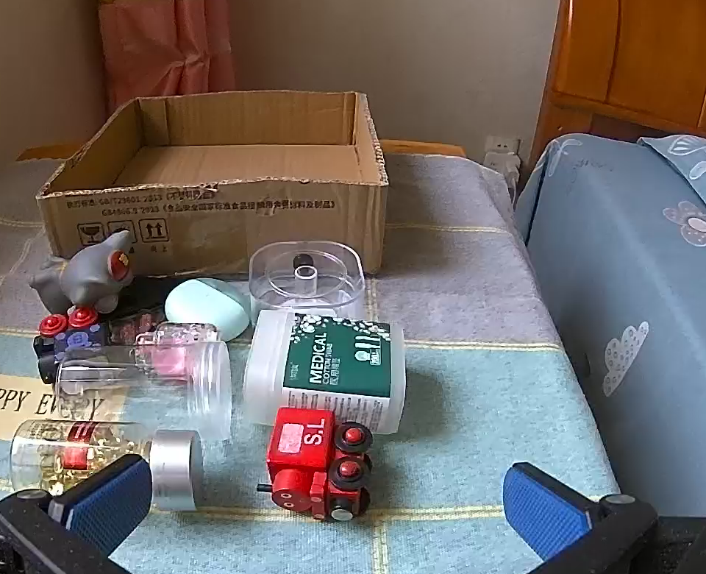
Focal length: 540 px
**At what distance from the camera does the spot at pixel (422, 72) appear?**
119.6 centimeters.

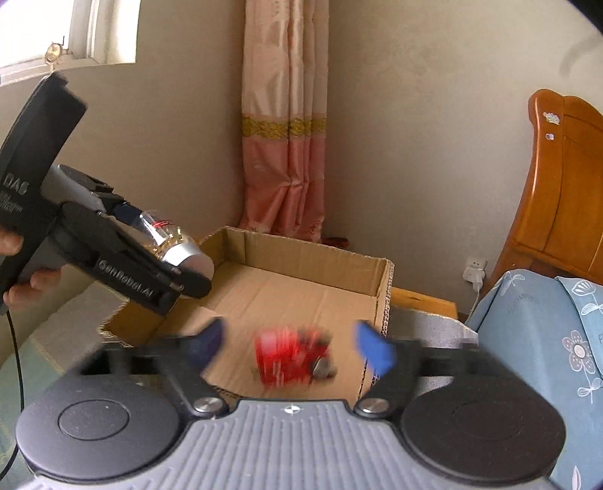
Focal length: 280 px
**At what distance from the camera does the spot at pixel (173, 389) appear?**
6.2 centimeters.

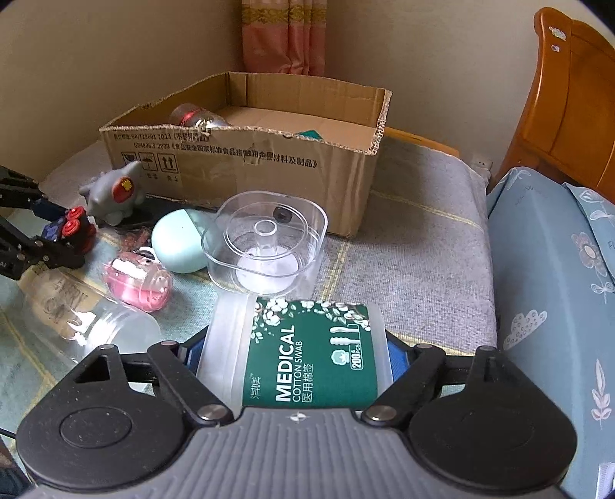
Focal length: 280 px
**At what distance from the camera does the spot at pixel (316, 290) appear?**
19.2 centimeters.

